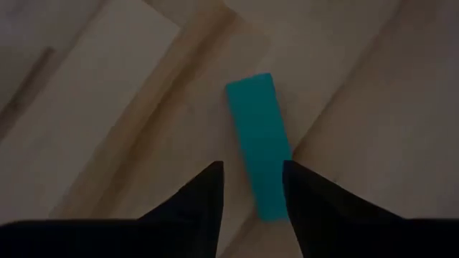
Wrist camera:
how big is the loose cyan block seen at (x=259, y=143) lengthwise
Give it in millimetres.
My estimate is 79 mm.

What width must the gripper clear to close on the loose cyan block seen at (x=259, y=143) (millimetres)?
26 mm

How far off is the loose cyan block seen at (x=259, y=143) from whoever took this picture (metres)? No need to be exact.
I'd say 0.12 m.

